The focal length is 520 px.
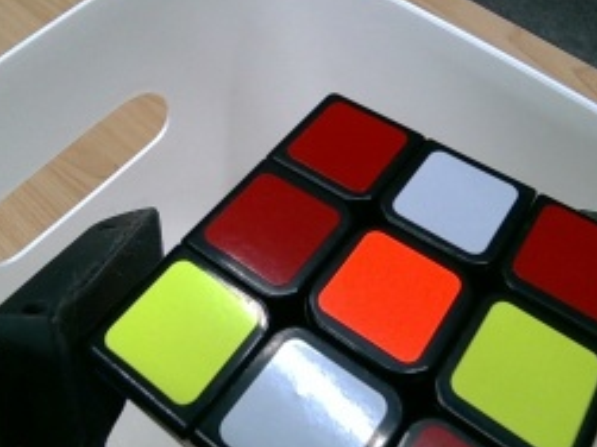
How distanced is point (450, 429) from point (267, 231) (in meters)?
0.036

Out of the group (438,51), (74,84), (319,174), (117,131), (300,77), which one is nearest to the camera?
(319,174)

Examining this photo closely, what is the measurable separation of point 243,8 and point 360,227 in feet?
0.415

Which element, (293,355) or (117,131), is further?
(117,131)

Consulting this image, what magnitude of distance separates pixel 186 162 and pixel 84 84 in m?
0.063

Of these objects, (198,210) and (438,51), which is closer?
(438,51)

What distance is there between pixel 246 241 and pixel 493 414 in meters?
0.040

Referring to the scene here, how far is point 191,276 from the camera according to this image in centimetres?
7.4

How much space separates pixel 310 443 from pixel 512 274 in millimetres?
36

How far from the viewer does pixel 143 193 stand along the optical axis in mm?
214

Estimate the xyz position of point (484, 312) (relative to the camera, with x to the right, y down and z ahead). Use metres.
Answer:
(0.025, 0.012, 0.069)

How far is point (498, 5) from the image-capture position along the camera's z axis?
116.3 centimetres

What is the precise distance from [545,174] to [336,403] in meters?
0.107

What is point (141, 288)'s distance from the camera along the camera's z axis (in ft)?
0.241

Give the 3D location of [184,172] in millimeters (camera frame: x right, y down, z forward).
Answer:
(-48, -22, 224)

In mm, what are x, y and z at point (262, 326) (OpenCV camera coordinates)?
(-5, 14, 69)

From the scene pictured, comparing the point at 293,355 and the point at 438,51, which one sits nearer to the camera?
the point at 293,355

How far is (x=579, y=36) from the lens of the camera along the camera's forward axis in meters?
1.104

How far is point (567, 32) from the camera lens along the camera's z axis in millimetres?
1111

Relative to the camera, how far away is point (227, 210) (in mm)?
79

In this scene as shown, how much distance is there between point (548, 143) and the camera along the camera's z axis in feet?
0.436

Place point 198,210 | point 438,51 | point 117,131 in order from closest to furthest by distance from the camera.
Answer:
point 438,51, point 198,210, point 117,131

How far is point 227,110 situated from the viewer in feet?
0.707
